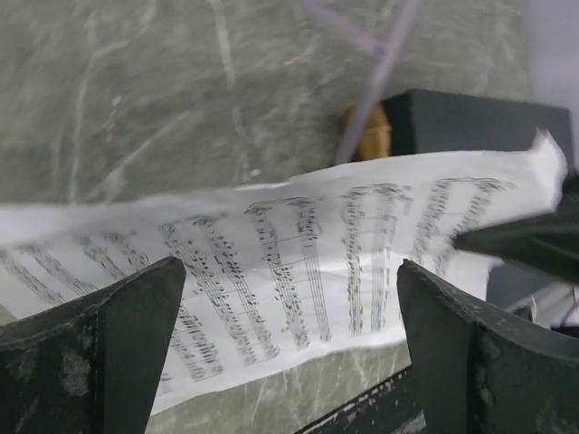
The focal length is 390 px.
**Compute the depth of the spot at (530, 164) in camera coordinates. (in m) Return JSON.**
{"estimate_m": 0.163}

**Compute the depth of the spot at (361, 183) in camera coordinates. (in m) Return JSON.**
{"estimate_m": 0.171}

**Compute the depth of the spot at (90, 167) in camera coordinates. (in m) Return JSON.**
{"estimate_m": 0.293}

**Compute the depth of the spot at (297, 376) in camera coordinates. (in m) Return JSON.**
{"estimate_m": 0.382}

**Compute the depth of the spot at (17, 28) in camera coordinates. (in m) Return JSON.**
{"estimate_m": 0.272}

